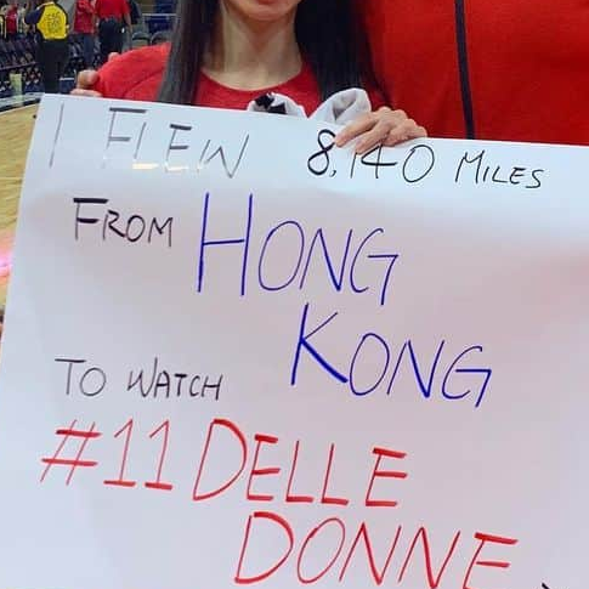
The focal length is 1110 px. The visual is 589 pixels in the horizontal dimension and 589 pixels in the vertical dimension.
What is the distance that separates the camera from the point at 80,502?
1204mm

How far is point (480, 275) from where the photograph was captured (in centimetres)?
115

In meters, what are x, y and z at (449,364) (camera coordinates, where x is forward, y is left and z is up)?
(1.17, -0.16, -0.07)

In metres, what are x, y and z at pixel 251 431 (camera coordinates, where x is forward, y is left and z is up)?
(1.20, 0.04, -0.14)

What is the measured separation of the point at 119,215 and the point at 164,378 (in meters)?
0.18

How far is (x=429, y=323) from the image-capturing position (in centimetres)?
117

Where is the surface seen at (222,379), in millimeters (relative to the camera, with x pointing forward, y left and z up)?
(1194, 75, -88)

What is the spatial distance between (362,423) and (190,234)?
0.27 m

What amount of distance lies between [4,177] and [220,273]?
656 cm

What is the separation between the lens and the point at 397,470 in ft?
3.88

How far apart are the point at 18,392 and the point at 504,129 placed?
60 centimetres

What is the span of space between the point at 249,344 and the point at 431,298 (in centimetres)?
20

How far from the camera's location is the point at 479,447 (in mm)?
1173

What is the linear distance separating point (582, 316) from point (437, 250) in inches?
6.4

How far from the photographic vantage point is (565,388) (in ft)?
3.77

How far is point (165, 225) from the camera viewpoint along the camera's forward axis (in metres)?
1.19

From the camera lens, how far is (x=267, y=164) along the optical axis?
116cm

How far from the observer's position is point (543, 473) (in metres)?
1.16
